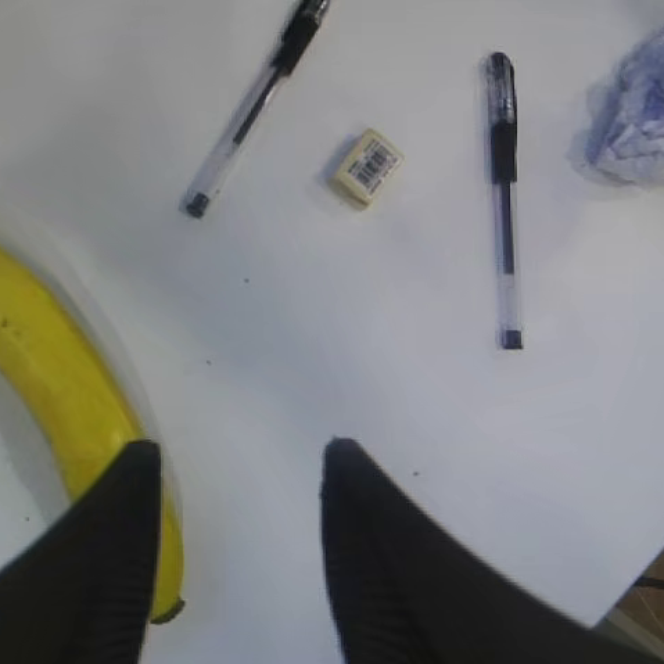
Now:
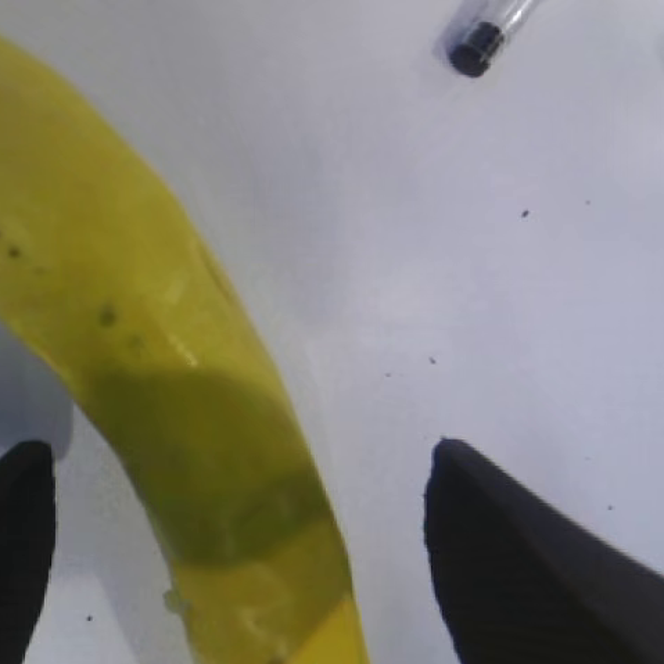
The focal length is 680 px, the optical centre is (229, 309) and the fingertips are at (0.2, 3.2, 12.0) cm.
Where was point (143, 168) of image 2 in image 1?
[19, 266]
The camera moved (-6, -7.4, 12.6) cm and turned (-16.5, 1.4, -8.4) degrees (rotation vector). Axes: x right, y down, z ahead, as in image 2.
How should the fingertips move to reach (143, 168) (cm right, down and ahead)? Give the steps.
Match in image 1: (19, 266)
Lens distortion: small
Corrected for the turn = (19, 266) rotated by (16.5, -1.4, 8.4) degrees = (10, 24)
Shift in y = 24 - 168 = -144 px
Pixels from centre = 24 - 309 = -285 px
Depth = (focal length × move down - pixels from centre × move ahead) / shift = (680 × (-7.4) - (-285) × 12.6) / (-144) = (-5032 - (-3591)) / (-144) = -1441 / (-144) = 10.0 cm
Right of the camera = (x - centre x) × depth / focal length = (143 - 229) × 10.0 / 680 = -1.3 cm
Down from the camera = (y - centre y) × depth / focal length = (168 - 309) × 10.0 / 680 = -2.1 cm
Offset = (right, down, depth) - fingertips = (-1.3, -2.1, 10.0) - (0.2, 3.2, 12.0) = (-1.5, -5.3, -2.0) cm
Is that point where the fingertips would close? no
